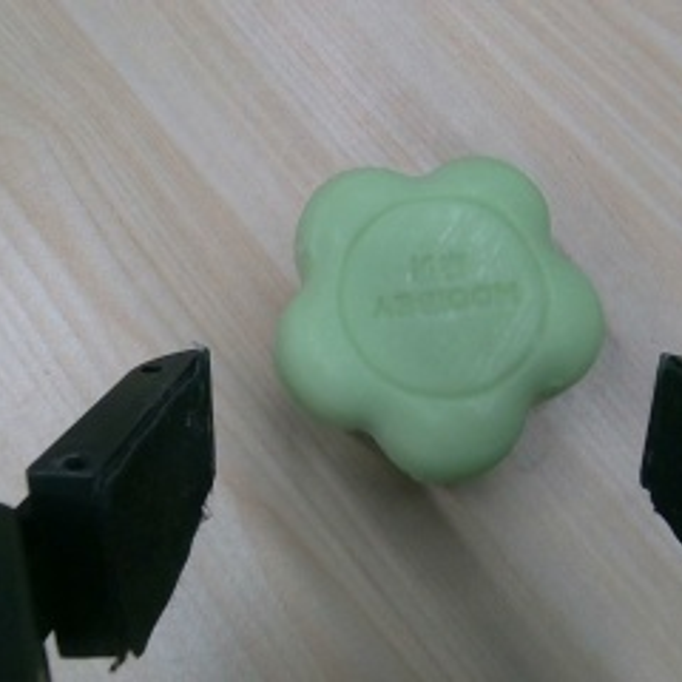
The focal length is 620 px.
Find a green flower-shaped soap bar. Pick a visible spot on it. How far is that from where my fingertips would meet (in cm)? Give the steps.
Where the fingertips would meet: at (416, 388), depth ≈ 11.2 cm
Green flower-shaped soap bar: at (441, 328), depth ≈ 11.3 cm
Ahead = object depth − fingertip depth = 11.3 − 11.2 = 0.1 cm
Right of the fingertips ≈ 0.5 cm
Down from the fingertips ≈ -1.1 cm
Total distance = √(ahead² + right² + down²) = √(0.1² + 0.5² + (-1.1)²) = 1.2 cm
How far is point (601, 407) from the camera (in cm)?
14.8
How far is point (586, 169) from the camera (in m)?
0.159
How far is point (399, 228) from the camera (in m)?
0.117
